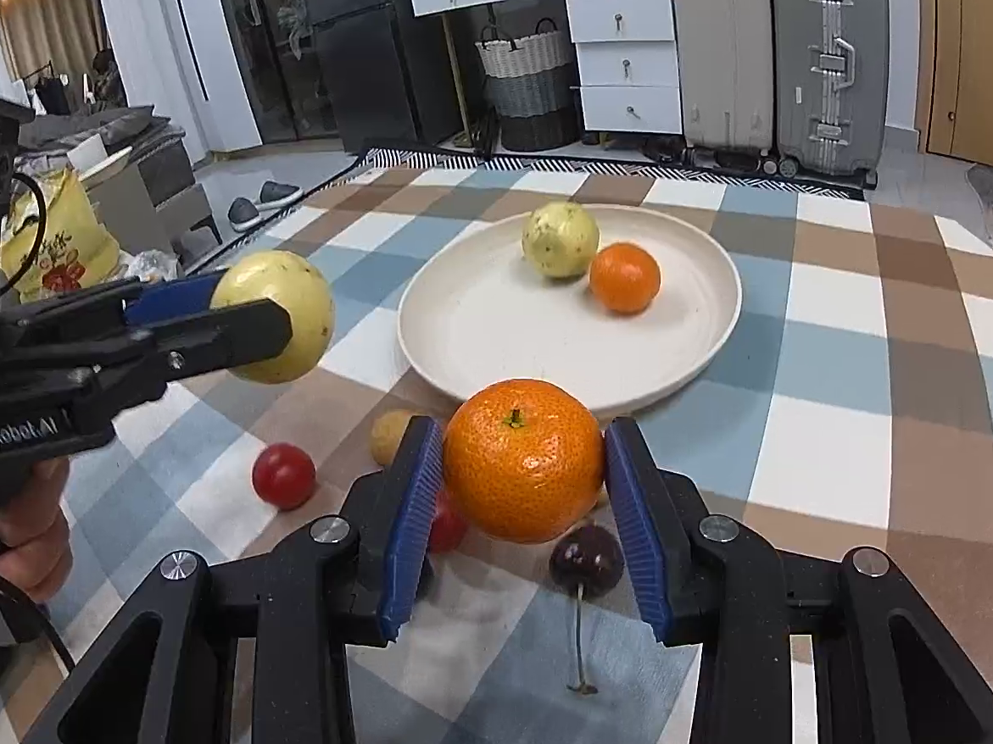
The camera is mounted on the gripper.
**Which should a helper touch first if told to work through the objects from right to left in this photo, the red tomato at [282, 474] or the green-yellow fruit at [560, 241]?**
The green-yellow fruit

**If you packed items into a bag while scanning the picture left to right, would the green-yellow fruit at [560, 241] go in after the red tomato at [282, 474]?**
Yes

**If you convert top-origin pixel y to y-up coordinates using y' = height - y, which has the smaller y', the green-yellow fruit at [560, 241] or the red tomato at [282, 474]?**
The red tomato

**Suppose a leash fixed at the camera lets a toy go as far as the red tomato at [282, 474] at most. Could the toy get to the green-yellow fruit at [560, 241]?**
No

